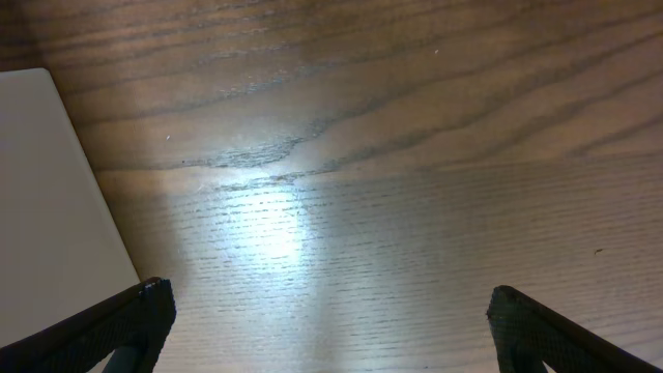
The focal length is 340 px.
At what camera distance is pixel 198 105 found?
16.8 centimetres

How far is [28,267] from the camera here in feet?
0.479

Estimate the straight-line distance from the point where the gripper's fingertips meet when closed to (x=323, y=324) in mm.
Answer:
154

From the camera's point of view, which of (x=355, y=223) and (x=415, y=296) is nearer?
(x=355, y=223)

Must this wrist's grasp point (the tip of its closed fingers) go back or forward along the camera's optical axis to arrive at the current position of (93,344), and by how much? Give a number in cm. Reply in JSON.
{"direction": "back", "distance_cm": 2.9}

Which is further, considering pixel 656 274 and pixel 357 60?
pixel 656 274

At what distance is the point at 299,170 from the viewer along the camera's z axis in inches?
7.19

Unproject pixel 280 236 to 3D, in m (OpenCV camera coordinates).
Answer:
(-0.029, 0.031, 0.203)

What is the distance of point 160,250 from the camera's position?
21.1cm

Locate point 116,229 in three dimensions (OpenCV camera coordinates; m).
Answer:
(-0.129, 0.027, 0.203)

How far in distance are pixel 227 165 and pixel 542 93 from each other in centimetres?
16.3

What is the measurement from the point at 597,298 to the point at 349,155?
191mm

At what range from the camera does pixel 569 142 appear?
0.170 meters

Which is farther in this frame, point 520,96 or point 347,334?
point 347,334

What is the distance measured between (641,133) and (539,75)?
65mm

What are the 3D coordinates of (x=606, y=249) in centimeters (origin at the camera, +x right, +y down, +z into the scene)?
(16.6, 3.8, 19.9)

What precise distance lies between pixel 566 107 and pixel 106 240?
256 millimetres

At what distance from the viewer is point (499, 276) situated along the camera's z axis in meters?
0.211

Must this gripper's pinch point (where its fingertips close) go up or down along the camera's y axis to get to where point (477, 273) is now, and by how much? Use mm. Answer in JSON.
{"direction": "down", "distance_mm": 20}

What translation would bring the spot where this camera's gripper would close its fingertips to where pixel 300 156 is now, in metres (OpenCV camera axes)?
(-0.014, -0.050, 0.084)

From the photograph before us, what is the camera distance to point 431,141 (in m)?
0.173

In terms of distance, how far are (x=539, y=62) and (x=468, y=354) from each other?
203 millimetres

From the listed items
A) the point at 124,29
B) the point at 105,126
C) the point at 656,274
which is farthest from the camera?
the point at 656,274

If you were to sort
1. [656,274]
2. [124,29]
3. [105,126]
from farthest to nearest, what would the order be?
[656,274], [105,126], [124,29]

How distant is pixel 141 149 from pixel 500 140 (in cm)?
18.9

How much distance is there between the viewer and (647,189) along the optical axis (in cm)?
18.1

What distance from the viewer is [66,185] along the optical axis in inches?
6.64
